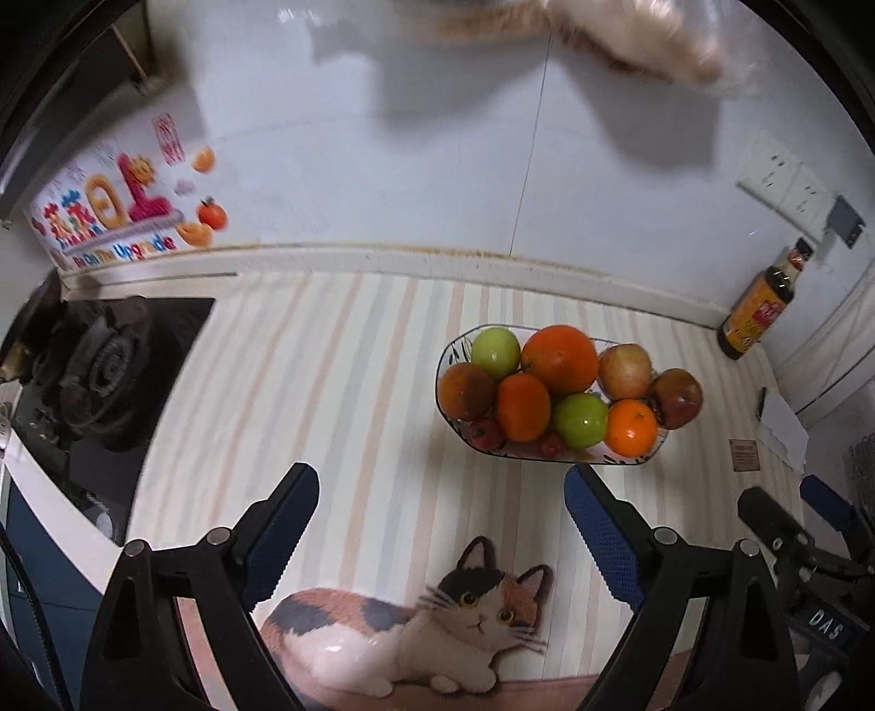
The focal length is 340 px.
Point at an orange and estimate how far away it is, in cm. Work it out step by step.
Position in the image: (524, 398)
Edges: (523, 373), (523, 442)
Size in pixels = 442 − 373 = 69 px
Actual size ≈ 6.1 cm
Depth = focal length × actual size ÷ size in pixels = 340 × 6.1 ÷ 69 = 30.1 cm
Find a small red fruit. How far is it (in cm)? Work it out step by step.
Position in the image: (484, 433)
Edges: (478, 419), (493, 449)
Size in pixels = √((493 − 478)² + (449 − 419)²) = 34 px
Actual size ≈ 3.0 cm
Depth = focal length × actual size ÷ size in pixels = 340 × 3.0 ÷ 34 = 30.0 cm
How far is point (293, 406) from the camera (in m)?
0.341
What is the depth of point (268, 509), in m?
0.079
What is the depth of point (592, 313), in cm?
42.2
